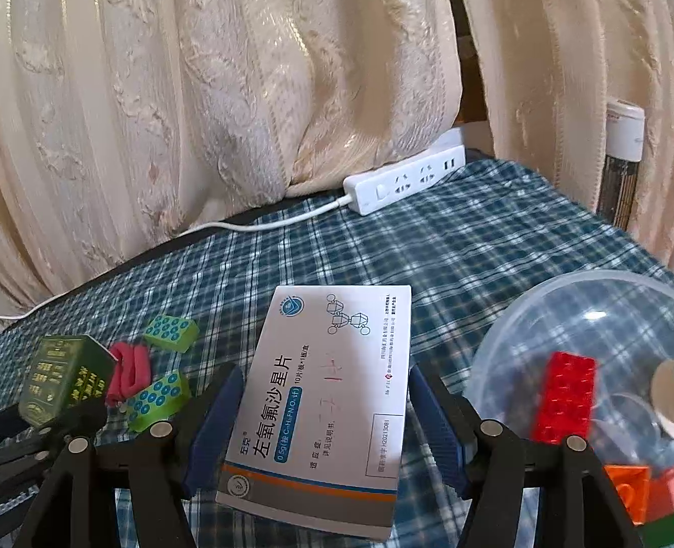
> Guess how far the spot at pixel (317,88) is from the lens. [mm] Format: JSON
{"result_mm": 365}
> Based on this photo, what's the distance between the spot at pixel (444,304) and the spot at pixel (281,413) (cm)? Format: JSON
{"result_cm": 16.5}
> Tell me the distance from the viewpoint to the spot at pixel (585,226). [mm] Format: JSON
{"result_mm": 252}
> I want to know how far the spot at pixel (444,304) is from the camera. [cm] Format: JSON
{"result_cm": 22.7}
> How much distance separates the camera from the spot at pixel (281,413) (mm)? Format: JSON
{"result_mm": 99}
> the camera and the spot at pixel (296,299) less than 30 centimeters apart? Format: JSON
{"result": true}
